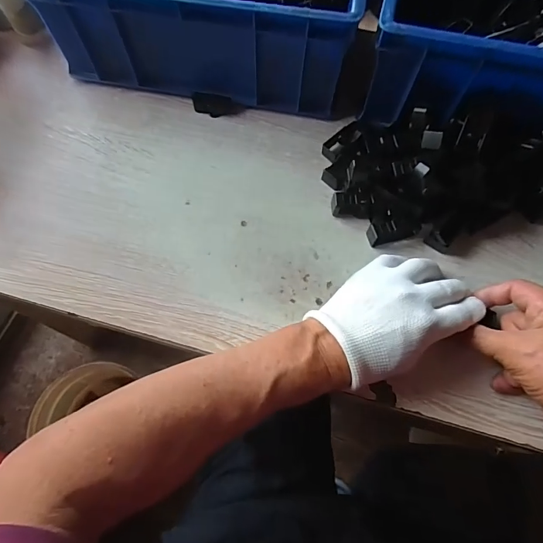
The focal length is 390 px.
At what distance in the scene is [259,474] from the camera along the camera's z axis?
1.542 ft

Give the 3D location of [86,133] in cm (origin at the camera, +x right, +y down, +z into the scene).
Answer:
(-21.8, -16.2, 44.9)

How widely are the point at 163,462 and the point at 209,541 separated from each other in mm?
185

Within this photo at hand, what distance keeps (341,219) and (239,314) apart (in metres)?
0.149

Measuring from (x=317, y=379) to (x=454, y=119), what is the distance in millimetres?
282

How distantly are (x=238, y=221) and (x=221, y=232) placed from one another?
22mm

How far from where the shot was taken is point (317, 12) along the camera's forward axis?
1.130 feet

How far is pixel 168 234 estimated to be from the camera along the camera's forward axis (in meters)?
0.402

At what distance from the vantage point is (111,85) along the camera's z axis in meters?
0.470

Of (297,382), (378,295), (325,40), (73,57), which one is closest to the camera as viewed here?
(297,382)

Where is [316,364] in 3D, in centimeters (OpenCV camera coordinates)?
(3.5, 7.3, 30.9)

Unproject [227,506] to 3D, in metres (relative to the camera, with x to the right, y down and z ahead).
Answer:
(-0.050, 0.264, 0.436)

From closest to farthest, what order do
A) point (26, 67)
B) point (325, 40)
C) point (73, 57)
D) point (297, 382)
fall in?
point (297, 382) → point (325, 40) → point (73, 57) → point (26, 67)

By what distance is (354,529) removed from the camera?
0.370 m

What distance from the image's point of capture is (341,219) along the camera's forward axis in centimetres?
41.6

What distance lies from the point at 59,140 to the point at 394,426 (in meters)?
1.007

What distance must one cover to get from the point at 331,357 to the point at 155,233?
220 millimetres

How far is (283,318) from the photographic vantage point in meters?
0.374

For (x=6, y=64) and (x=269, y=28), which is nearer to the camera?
(x=269, y=28)

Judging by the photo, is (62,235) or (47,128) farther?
(47,128)

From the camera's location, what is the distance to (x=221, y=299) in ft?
1.244

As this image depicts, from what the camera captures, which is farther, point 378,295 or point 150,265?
point 150,265

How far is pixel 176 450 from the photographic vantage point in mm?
272
